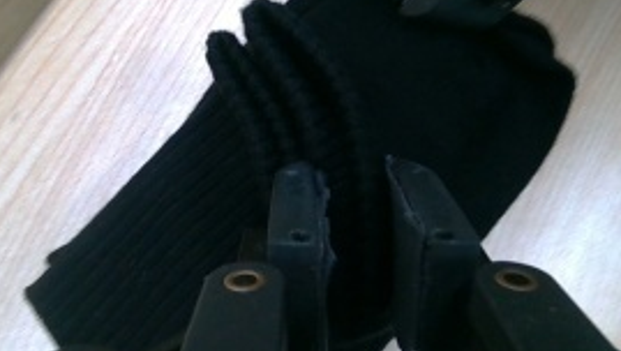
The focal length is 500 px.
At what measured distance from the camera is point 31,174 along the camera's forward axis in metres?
0.134

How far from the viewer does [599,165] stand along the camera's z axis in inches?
6.04

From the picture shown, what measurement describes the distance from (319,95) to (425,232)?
1.44 inches

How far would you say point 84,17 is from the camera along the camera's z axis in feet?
0.460

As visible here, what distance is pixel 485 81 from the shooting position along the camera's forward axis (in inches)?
5.23

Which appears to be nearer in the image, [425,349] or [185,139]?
[425,349]

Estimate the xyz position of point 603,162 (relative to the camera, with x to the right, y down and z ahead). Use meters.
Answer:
(0.089, -0.004, 0.154)

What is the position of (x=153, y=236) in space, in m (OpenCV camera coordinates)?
(-0.034, 0.013, 0.108)

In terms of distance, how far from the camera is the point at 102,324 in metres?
0.100

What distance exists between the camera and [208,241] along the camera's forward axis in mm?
107

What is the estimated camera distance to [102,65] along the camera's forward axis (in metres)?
0.140

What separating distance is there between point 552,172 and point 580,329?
0.100m

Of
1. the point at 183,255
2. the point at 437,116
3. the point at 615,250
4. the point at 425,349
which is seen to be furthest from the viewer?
the point at 615,250

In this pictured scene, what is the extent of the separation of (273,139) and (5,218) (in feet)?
0.278

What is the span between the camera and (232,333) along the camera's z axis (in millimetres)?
62

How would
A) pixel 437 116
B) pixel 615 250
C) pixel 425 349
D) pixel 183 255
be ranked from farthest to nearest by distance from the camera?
pixel 615 250 → pixel 437 116 → pixel 183 255 → pixel 425 349

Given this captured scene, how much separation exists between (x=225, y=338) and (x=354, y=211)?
1.63 inches

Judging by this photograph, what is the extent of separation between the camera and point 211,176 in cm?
11.2

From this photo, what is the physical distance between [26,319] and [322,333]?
3.73 inches

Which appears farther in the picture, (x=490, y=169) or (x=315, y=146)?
(x=490, y=169)

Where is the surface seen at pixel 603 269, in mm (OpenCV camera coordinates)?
(87, 28, 150)

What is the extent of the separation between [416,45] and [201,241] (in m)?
0.072
